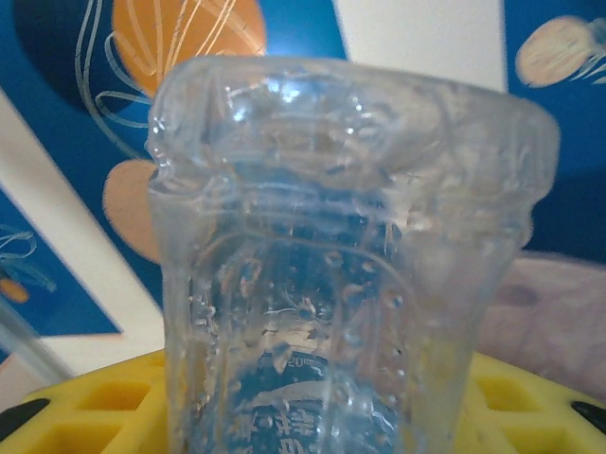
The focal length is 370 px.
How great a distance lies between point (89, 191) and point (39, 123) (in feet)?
0.330

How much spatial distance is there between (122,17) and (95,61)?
0.063 metres

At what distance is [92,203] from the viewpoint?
52.0cm

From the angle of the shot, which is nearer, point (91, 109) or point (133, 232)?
point (91, 109)

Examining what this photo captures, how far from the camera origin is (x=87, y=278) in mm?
628

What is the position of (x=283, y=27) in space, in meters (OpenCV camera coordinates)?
(-0.016, -0.179, 0.332)

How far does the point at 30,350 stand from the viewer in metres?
0.796

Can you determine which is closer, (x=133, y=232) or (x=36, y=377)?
(x=133, y=232)

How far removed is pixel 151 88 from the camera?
39.6cm

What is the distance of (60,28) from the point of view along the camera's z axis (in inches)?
15.02

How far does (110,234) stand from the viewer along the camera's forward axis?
548 mm

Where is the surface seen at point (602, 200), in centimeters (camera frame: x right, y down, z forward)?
(28.7, -2.5, 35.1)

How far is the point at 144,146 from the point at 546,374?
49.0 centimetres

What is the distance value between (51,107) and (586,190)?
0.586 m

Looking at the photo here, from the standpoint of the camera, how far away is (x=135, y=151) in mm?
450

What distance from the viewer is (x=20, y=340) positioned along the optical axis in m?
0.779

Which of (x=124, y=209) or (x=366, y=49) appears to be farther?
(x=124, y=209)
